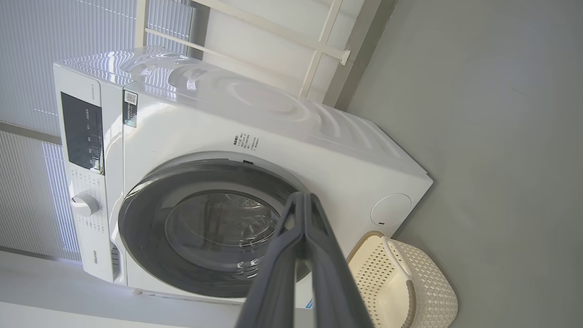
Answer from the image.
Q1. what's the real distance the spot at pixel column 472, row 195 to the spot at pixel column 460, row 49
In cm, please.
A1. Best guess: 38.4 cm.

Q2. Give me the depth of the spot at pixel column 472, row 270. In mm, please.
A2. Approximately 429 mm.

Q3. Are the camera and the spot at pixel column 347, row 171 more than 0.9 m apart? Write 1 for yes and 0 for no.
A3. 0

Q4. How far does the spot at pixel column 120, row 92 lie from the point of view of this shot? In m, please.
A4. I'd estimate 0.394 m.

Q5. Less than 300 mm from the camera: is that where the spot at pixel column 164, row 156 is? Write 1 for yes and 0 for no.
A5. 0

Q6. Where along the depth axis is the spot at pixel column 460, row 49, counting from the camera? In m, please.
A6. It's about 0.582 m away.

